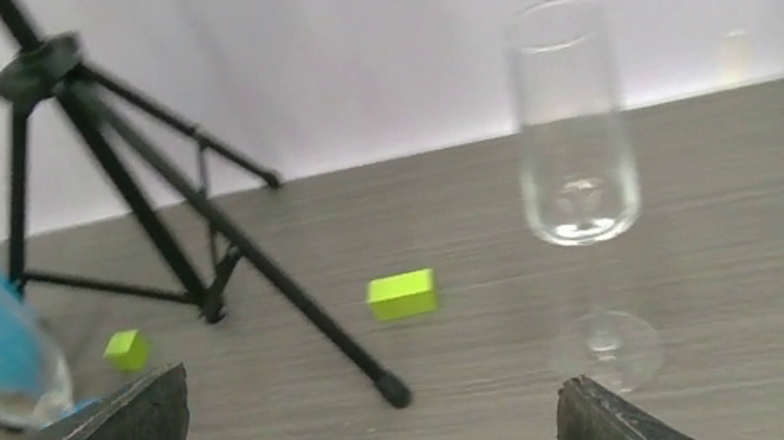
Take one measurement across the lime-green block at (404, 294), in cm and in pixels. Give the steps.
Physical size ≈ 5.3 cm
Opposite edges: (368, 303), (434, 288)
Size in the image = √((434 - 368)² + (303 - 288)²) = 68 px
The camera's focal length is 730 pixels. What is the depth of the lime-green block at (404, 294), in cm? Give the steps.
Depth = focal length · physical size / size in the image = 730 · 5.3 / 68 = 56.9 cm
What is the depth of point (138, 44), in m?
0.709
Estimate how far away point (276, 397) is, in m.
0.566
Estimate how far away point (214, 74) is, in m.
0.725
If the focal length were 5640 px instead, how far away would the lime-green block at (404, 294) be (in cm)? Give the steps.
Depth = focal length · physical size / size in the image = 5640 · 5.3 / 68 = 439.6 cm
